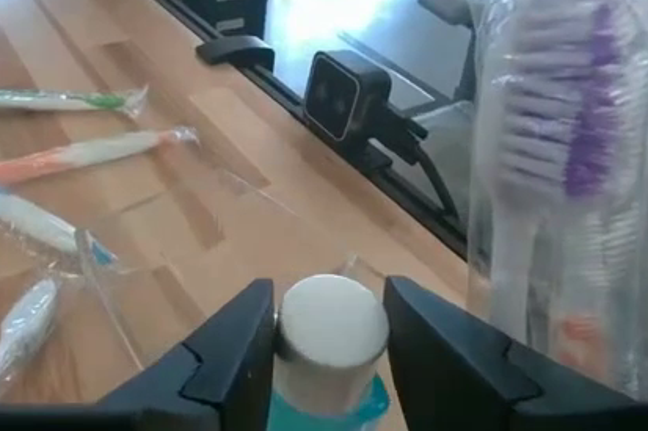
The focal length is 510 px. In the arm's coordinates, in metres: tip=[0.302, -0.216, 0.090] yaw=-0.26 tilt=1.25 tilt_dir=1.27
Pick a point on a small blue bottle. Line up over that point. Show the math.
Small blue bottle: pixel (327, 384)
Where the gripper would land: below the image
Error right in the image ≈ -0.003 m
Error up in the image ≈ -0.024 m (measured in the arm's xy plane; from this camera angle, the point appears above the landing spot)
Image right, in the arm's axes = (cos(yaw), sin(yaw)) = (cos(-0.26), sin(-0.26)) = (0.966, -0.257)
Image up, in the arm's axes = (-sin(yaw), cos(yaw)) = (0.257, 0.966)
Move = error right * image right + error up * image up = -0.003 * (0.966, -0.257) + (-0.024) * (0.257, 0.966) = (-0.009, -0.022) m
New position = tip + move = (0.302, -0.216) + (-0.009, -0.022) = (0.293, -0.238) m
Length of the move = sqrt((-0.009)^2 + (-0.022)^2) = 0.024 m
Lined up already (within 0.02 m)? 0.024 >= 0.02, so no
